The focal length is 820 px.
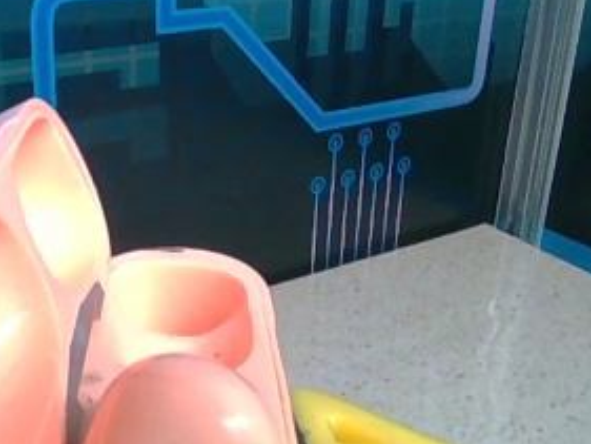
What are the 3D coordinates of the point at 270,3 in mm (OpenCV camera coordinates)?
(-21, -182, 674)

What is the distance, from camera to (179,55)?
25.10 inches

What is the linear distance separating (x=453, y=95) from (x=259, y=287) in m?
0.79

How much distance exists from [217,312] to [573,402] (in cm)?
61.0

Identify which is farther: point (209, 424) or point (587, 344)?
point (587, 344)

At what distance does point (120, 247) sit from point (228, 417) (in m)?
0.63

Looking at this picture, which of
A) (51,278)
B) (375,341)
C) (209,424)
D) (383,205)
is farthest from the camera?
(383,205)

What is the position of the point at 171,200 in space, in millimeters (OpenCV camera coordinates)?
(-104, -18, 683)

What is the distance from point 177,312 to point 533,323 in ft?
2.30

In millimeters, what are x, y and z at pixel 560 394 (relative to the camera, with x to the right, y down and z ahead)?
(195, 127, 667)

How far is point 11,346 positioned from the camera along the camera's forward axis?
0.06 metres

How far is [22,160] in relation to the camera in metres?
0.09

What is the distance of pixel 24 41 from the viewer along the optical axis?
1.811ft

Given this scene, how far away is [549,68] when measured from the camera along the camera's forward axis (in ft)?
2.91

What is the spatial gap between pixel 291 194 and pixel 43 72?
0.28 m

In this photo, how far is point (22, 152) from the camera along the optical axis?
0.276 ft

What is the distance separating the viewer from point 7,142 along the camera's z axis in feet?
0.25

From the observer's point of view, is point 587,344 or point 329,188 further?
point 329,188

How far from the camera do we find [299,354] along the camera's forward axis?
681 millimetres

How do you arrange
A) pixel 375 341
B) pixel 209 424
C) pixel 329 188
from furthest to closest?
pixel 329 188 > pixel 375 341 > pixel 209 424

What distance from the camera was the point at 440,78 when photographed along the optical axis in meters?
0.83

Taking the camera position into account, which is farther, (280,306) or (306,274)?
(306,274)

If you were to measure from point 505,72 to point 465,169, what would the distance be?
0.11m
